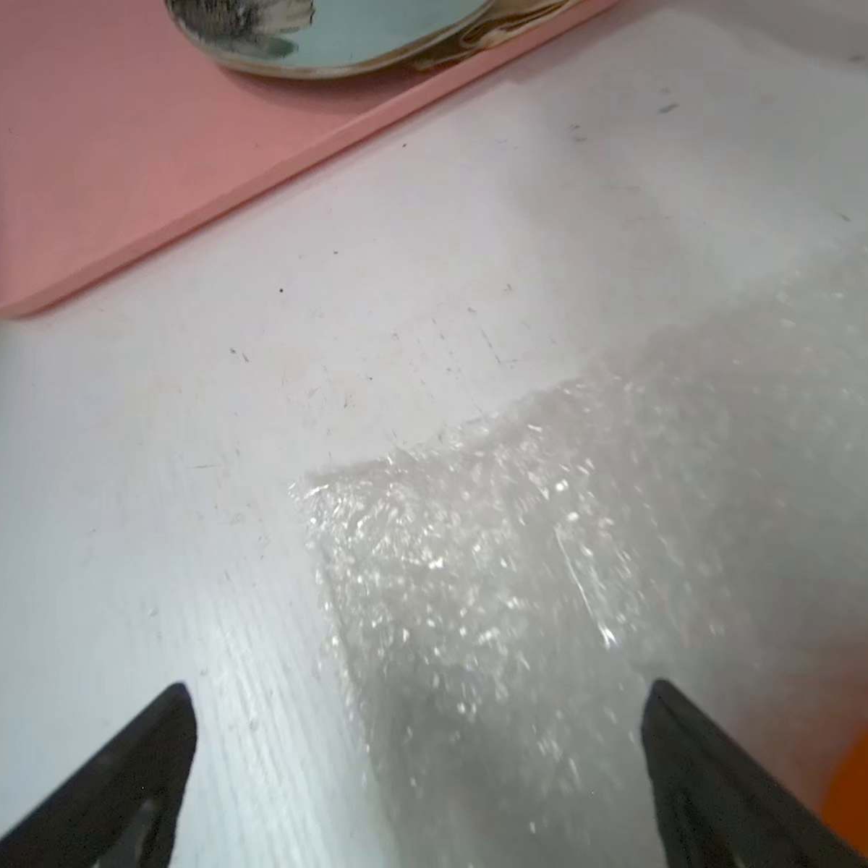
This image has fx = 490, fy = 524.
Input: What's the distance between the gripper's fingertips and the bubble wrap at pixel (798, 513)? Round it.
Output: 0.14 meters
